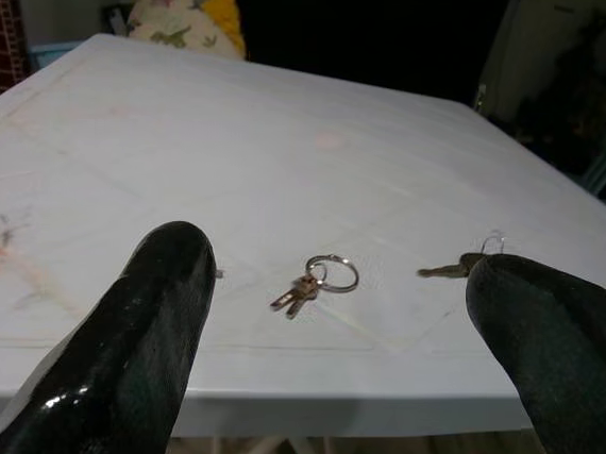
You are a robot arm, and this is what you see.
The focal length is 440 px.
Tell me how far into the scene the ringed keys at (319, 281) sits, measured from the camera.
[1] 32 cm
[2] 54 cm
1
I'm trying to figure out if the spot at pixel (181, 301) or the spot at pixel (161, 125) is closer to the camera. Which?
[1] the spot at pixel (181, 301)
[2] the spot at pixel (161, 125)
1
Straight-line distance, the ringed keys at (319, 281) to the spot at pixel (204, 197)?
[1] 14 cm
[2] 2 cm
[3] 3 cm
[4] 7 cm
1
I want to know how far the spot at pixel (204, 197) is from the camera.
[1] 58 cm
[2] 39 cm
2
Distance from camera to the spot at pixel (0, 313) minus distance to the spot at pixel (520, 341): what is it?
[1] 5 cm
[2] 17 cm
[3] 12 cm
[4] 8 cm
2
how far away is the spot at pixel (23, 148) from the camera in this shot
[1] 61 cm
[2] 28 cm
[3] 42 cm
3
depth of the spot at pixel (218, 231)
[1] 21 cm
[2] 35 cm
2
